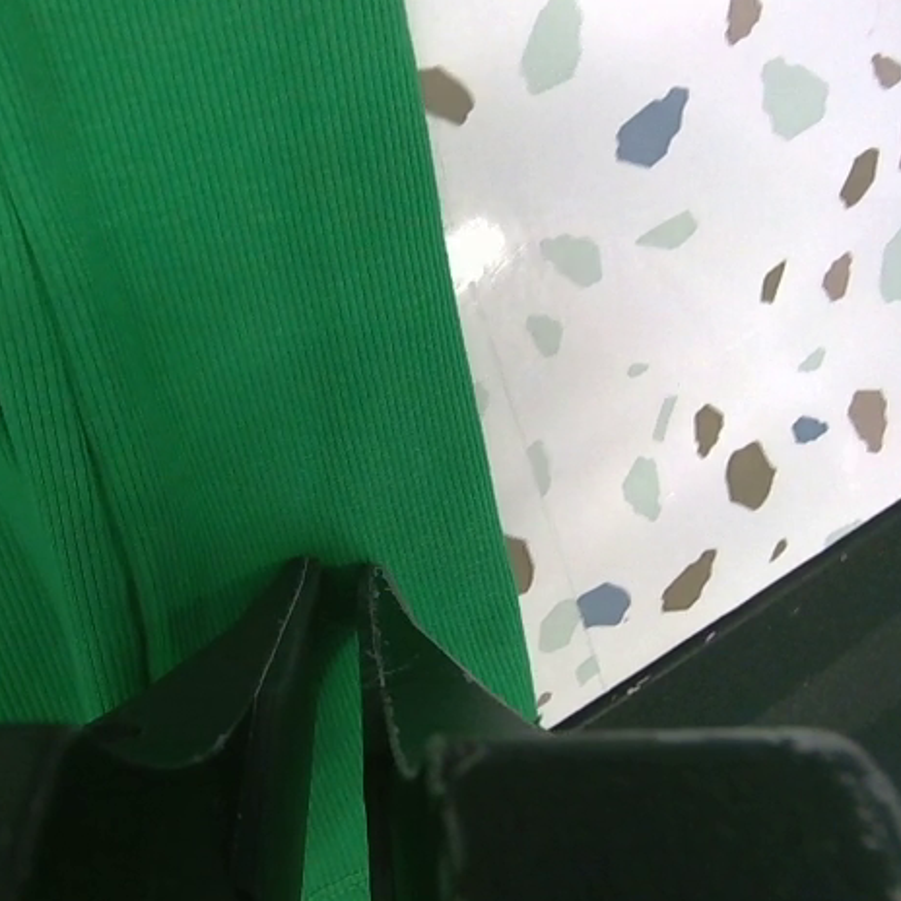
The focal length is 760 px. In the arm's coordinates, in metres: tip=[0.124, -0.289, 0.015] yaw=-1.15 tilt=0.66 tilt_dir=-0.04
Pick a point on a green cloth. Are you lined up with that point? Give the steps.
Green cloth: at (105, 342)
Going straight down, the gripper lands at: (337, 575)
Gap right in the image ~ -0.040 m
Gap up in the image ~ 0.046 m
Image right, in the arm's axes = (cos(yaw), sin(yaw)) = (cos(-1.15), sin(-1.15)) = (0.408, -0.913)
Image up, in the arm's axes = (-sin(yaw), cos(yaw)) = (0.913, 0.408)
Move = gap right * image right + gap up * image up = -0.040 * (0.408, -0.913) + 0.046 * (0.913, 0.408) = (0.026, 0.055) m
New position = tip + move = (0.124, -0.289) + (0.026, 0.055) = (0.150, -0.234) m
Length of the move = sqrt(0.026**2 + 0.055**2) = 0.061 m
Lined up (within 0.02 m)? 0.061 >= 0.02, so no
